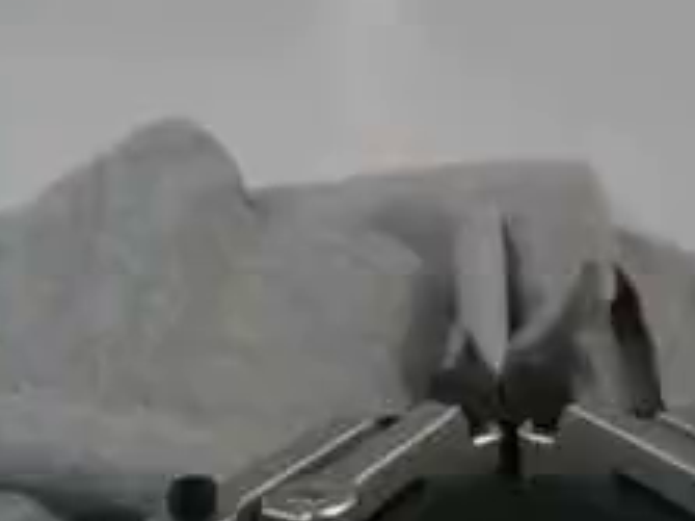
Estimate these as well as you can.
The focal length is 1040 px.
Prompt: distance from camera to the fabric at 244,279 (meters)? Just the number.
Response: 0.283

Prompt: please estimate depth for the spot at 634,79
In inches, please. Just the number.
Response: 15.9

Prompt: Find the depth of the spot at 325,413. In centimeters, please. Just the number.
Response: 24.2

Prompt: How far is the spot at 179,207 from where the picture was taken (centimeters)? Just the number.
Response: 30.8

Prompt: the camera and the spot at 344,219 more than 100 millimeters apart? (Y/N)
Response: Y.

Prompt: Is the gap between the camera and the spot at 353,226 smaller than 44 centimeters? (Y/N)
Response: Y.

